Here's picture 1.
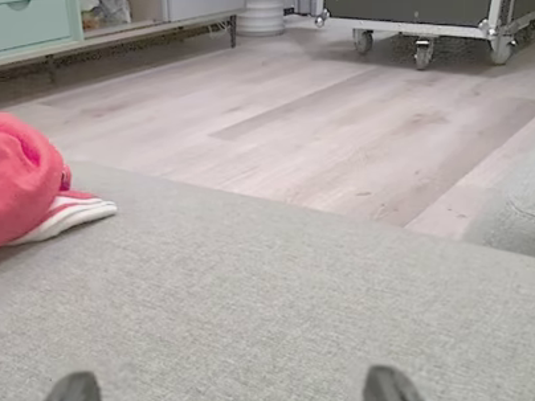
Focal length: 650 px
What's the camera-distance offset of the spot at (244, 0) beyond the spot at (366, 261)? about 2.89 m
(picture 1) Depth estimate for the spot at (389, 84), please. about 2.58 m
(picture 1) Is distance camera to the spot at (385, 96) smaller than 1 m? no
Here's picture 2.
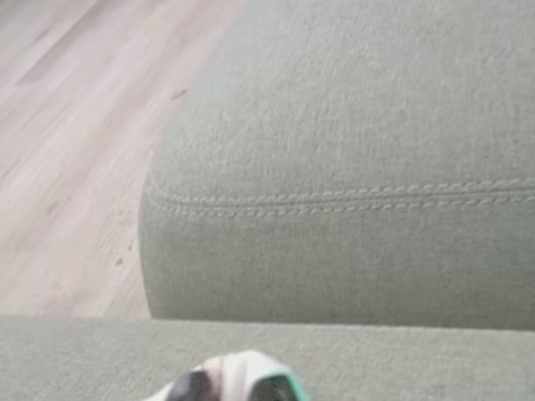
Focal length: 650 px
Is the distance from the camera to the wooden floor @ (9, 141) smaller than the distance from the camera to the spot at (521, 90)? no
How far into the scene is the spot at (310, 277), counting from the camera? about 0.37 m
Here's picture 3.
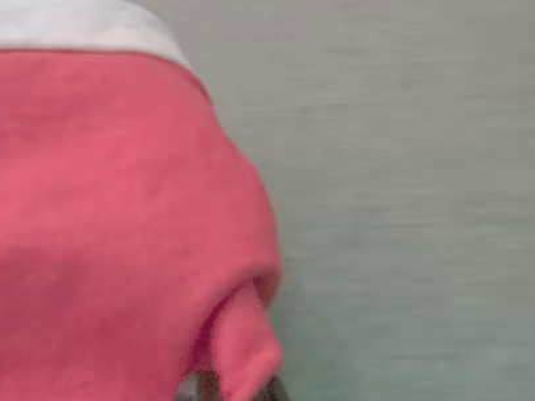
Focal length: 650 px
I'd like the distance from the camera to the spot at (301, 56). about 0.21 m
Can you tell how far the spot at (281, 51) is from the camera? about 0.21 m
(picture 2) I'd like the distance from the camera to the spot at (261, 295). about 0.38 m
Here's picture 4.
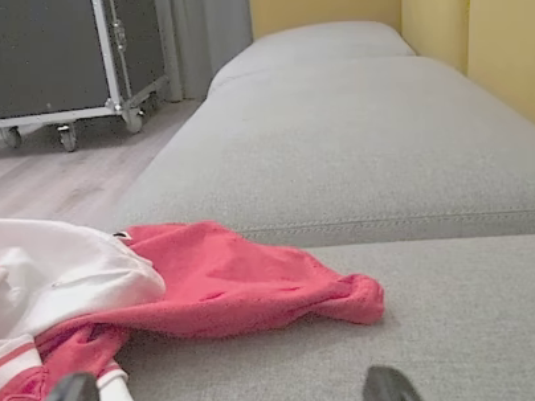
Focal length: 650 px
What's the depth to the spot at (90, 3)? about 2.69 m
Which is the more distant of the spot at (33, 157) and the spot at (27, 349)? the spot at (33, 157)
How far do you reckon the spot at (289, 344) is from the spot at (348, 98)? about 0.80 m
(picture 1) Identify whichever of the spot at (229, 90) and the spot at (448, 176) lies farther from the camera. the spot at (229, 90)
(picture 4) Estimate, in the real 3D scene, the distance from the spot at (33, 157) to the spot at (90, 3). about 0.67 m
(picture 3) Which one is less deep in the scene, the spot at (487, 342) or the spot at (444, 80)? the spot at (487, 342)
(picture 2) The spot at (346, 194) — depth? about 0.36 m
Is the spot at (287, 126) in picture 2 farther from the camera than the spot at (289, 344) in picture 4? yes
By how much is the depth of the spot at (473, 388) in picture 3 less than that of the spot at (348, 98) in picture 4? 0.96 m
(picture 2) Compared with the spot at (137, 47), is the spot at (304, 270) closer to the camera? yes
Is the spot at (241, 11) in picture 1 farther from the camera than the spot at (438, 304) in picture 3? yes
